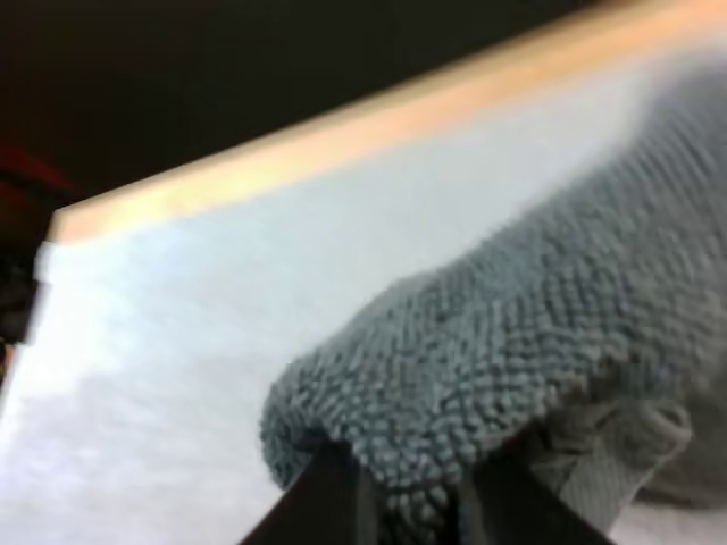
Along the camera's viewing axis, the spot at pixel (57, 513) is 57.8cm out.
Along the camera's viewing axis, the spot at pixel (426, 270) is 41.5cm out.
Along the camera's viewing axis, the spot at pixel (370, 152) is 48.0cm out.
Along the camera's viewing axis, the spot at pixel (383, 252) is 44.4cm out.
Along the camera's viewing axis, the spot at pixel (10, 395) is 70.7cm out.
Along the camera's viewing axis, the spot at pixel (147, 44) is 81.9cm out.
